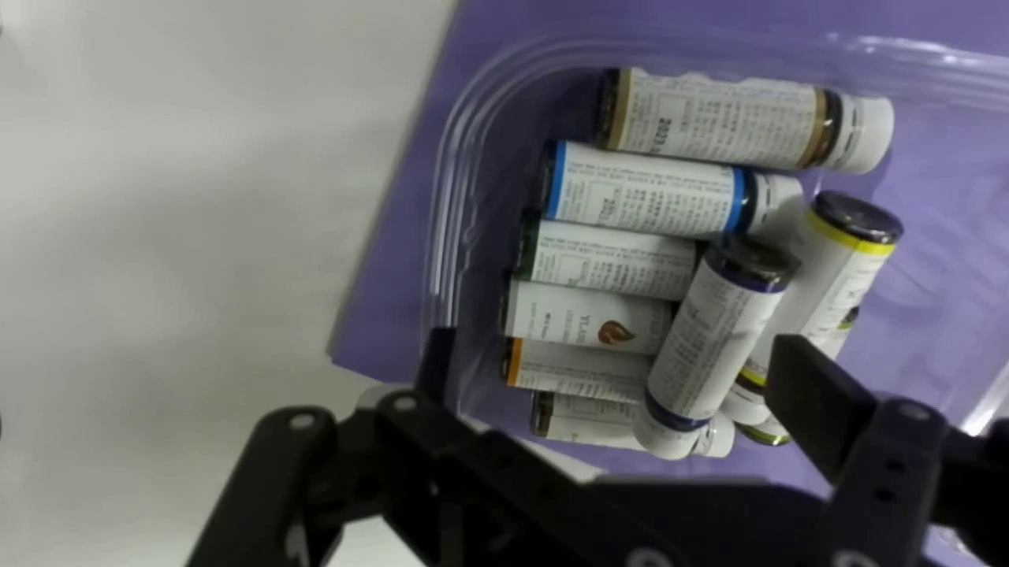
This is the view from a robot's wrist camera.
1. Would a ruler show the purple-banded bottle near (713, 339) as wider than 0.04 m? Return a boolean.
false
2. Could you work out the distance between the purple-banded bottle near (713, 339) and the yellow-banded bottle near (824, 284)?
3.3 cm
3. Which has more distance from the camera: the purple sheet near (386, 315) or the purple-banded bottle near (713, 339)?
the purple sheet
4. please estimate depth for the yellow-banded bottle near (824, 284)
16.1 cm
